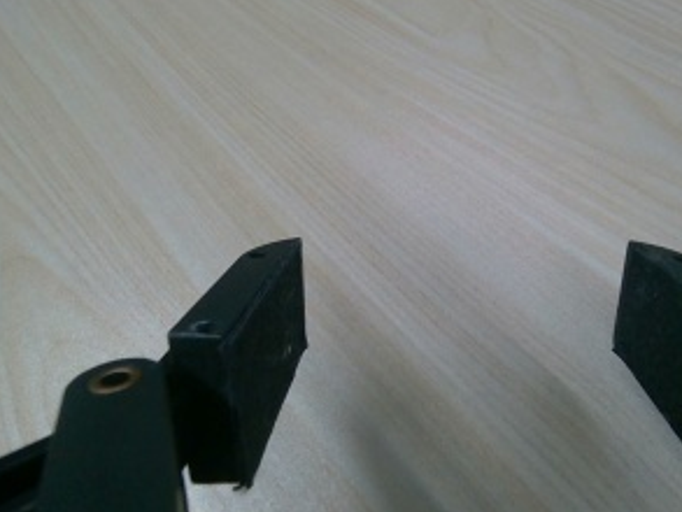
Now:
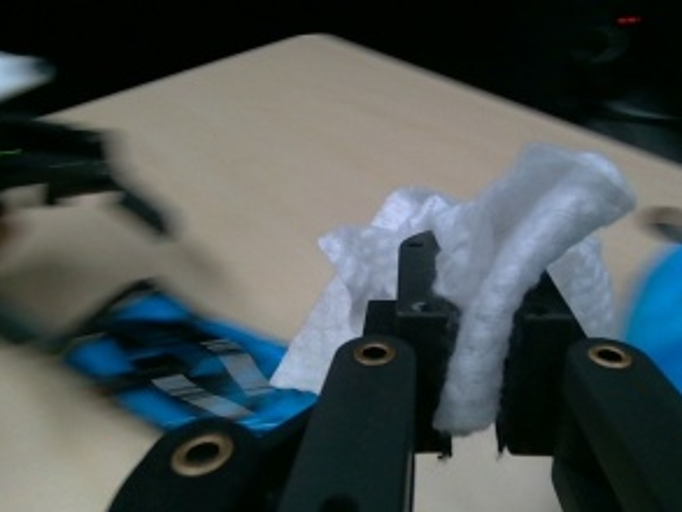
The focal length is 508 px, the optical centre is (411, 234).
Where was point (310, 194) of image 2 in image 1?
out of view
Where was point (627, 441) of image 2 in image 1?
on the gripper
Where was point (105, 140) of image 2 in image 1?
out of view
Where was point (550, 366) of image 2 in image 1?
on the gripper
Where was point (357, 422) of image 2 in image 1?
on the gripper
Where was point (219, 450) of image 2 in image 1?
on the gripper
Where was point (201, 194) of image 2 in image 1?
out of view
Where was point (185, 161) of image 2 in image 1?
out of view
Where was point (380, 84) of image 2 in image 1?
out of view
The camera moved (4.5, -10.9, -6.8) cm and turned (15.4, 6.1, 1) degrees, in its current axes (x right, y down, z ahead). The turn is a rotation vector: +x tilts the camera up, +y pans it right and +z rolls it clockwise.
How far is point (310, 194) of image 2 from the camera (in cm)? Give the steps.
Match in image 1: out of view, so can't triangulate
Depth by eye ≈ 41.5 cm
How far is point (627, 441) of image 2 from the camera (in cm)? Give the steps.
Match in image 1: it moves with the camera, so can't triangulate
Depth by eye ≈ 5.4 cm
